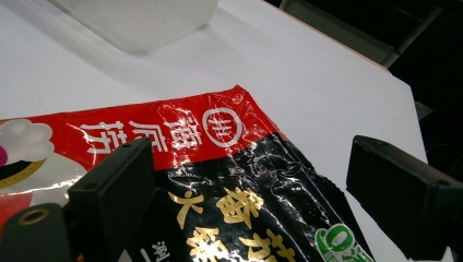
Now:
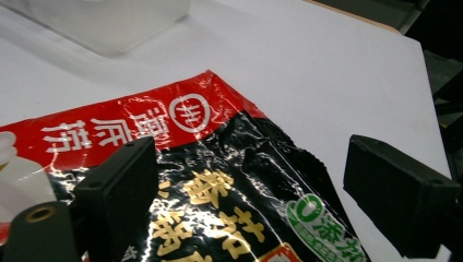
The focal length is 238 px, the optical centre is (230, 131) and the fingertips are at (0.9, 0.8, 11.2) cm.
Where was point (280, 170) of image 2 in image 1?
[311, 196]
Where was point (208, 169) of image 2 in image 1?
[239, 187]
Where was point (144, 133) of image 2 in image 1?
[178, 143]
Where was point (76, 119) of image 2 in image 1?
[115, 119]
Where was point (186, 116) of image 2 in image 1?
[217, 129]
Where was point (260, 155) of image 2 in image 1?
[291, 179]
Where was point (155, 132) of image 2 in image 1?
[189, 143]
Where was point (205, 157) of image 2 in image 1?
[236, 174]
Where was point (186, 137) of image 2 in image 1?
[217, 151]
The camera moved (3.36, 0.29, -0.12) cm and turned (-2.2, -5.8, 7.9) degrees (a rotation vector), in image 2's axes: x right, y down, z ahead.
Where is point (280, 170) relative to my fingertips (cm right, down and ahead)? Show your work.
Same point in image 1: (311, 196)
Lens distortion: small
Without the rotation = (311, 196) rotated by (2.2, 5.8, -7.9) degrees = (346, 175)
Parallax in x = 346 - 280 = 66 px
Pixels from centre = 346 - 230 = 116 px
Depth = (focal length * move right - pixels from centre * move ahead) / parallax = (238 * 3.36 - 116 * (-0.12)) / 66 = (799.68 - (-13.92)) / 66 = 813.6 / 66 = 12.3 cm
Right of the camera = (x - centre x) * depth / focal length = (280 - 230) * 12.3 / 238 = 2.6 cm
Down from the camera = (y - centre y) * depth / focal length = (170 - 131) * 12.3 / 238 = 2.0 cm
From the fingertips = (right, down, depth) - fingertips = (2.6, 2.0, 12.3) - (0.9, 0.8, 11.2) = (1.7, 1.2, 1.1) cm
If I closed now, would that point be between the fingertips? maybe
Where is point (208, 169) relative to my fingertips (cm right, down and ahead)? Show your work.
Same point in image 1: (239, 187)
Lens distortion: small
Without the rotation = (239, 187) rotated by (2.2, 5.8, -7.9) degrees = (270, 175)
Parallax in x = 270 - 208 = 62 px
Pixels from centre = 270 - 230 = 40 px
Depth = (focal length * move right - pixels from centre * move ahead) / parallax = (238 * 3.36 - 40 * (-0.12)) / 62 = (799.68 - (-4.8)) / 62 = 804.48 / 62 = 13.0 cm
Right of the camera = (x - centre x) * depth / focal length = (208 - 230) * 13.0 / 238 = -1.2 cm
Down from the camera = (y - centre y) * depth / focal length = (169 - 131) * 13.0 / 238 = 2.1 cm
From the fingertips = (right, down, depth) - fingertips = (-1.2, 2.1, 13.0) - (0.9, 0.8, 11.2) = (-2.1, 1.3, 1.8) cm
If I closed now, would that point be between the fingertips? maybe
